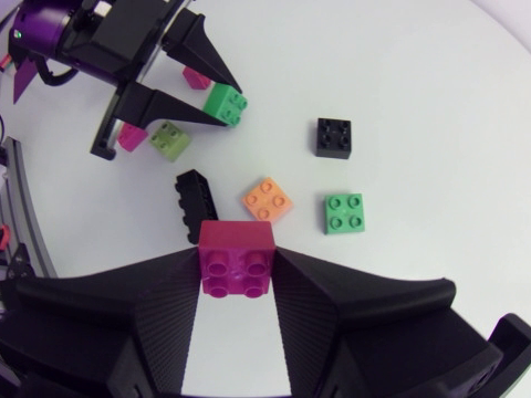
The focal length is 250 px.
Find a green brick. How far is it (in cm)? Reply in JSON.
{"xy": [344, 205], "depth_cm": 19.1}
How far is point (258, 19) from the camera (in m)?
0.297
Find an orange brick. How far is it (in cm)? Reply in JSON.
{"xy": [266, 200], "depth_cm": 20.7}
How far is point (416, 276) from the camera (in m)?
0.173
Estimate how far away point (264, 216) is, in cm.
20.2
